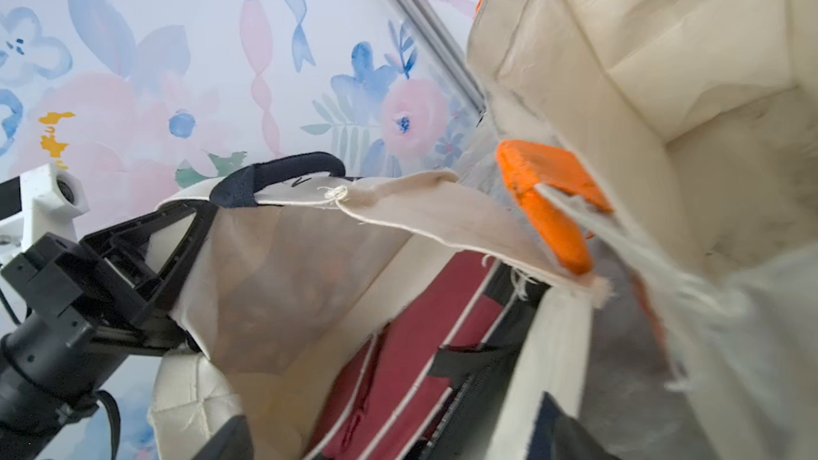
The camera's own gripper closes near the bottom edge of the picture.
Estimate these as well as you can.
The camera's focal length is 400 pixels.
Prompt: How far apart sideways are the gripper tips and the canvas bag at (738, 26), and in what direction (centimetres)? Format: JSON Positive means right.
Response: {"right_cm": 24.0}

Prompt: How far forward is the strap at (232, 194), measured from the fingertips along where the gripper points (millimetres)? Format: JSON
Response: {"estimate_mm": 182}

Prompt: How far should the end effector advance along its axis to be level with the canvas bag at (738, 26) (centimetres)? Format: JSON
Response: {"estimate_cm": 26.3}

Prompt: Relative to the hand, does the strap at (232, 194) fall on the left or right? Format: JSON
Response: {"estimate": "left"}

